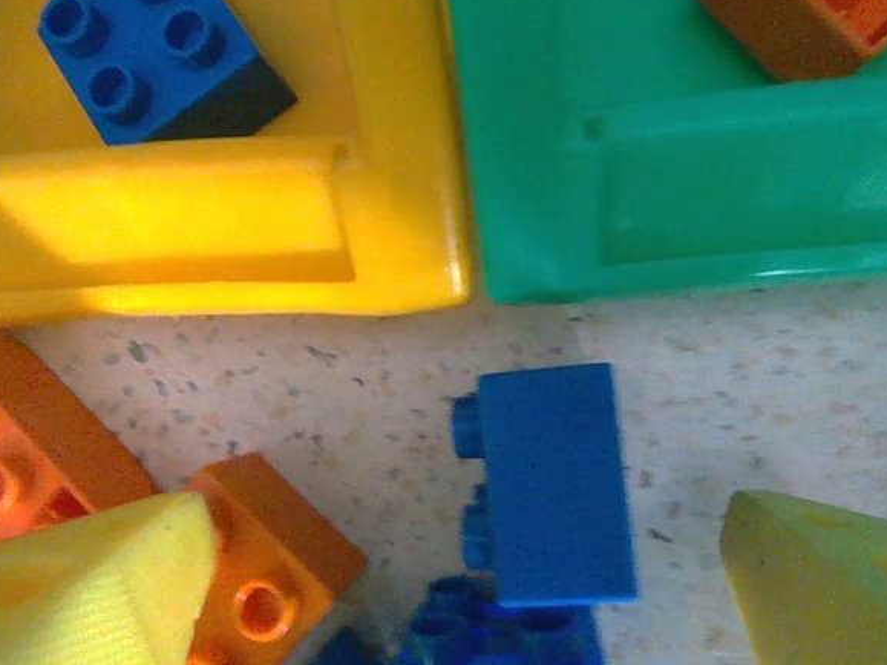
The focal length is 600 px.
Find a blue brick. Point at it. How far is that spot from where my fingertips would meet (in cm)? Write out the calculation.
Where the fingertips would meet: at (466, 526), depth ≈ 9.3 cm
Blue brick: at (157, 58), depth ≈ 10.3 cm
Ahead = object depth - fingertip depth = 10.3 - 9.3 = 1.0 cm
Right of the fingertips ≈ -5.3 cm
Down from the fingertips ≈ -7.7 cm
Straight-line distance = sqrt(ahead^2 + right^2 + down^2) = sqrt(1.0^2 + (-5.3)^2 + (-7.7)^2) = 9.4 cm
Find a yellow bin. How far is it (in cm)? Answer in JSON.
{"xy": [330, 212], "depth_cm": 7.7}
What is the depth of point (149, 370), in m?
0.12
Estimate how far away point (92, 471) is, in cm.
10.9
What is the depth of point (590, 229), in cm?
7.4
